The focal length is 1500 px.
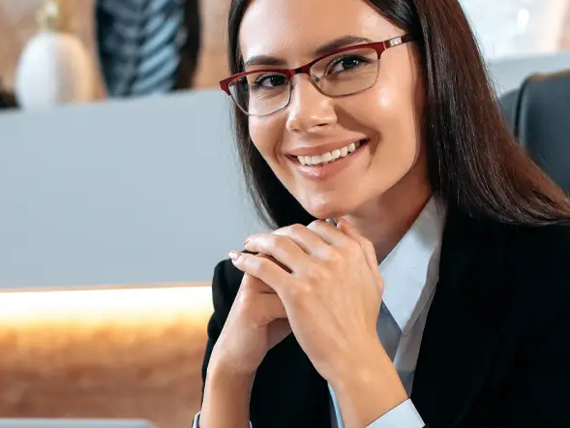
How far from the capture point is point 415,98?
1.19 metres

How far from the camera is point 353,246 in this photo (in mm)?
1129

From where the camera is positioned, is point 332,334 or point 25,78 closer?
point 332,334

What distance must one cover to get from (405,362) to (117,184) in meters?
1.18

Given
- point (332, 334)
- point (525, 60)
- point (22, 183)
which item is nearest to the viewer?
point (332, 334)

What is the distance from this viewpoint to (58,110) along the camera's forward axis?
94.6 inches

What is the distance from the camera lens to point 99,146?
237cm

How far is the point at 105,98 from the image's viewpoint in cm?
279

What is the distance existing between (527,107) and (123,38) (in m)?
1.20

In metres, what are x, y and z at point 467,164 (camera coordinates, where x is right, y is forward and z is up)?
(0.14, 1.20, 0.04)

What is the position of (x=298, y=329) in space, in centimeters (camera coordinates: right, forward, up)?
(1, 110, -8)

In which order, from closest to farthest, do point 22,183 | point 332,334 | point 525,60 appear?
1. point 332,334
2. point 525,60
3. point 22,183

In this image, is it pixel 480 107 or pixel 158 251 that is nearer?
pixel 480 107

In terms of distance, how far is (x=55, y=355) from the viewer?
2800 millimetres

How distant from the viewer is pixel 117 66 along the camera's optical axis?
261 centimetres

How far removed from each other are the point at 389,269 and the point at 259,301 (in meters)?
0.13

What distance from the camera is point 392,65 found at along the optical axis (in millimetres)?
1156

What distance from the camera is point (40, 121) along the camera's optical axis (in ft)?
7.95

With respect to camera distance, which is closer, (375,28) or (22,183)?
(375,28)

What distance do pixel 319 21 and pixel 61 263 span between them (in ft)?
4.39

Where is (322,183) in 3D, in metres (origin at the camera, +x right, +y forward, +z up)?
(0.03, 1.17, 0.02)

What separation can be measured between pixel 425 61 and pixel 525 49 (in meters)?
1.03

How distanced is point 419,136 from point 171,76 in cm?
136
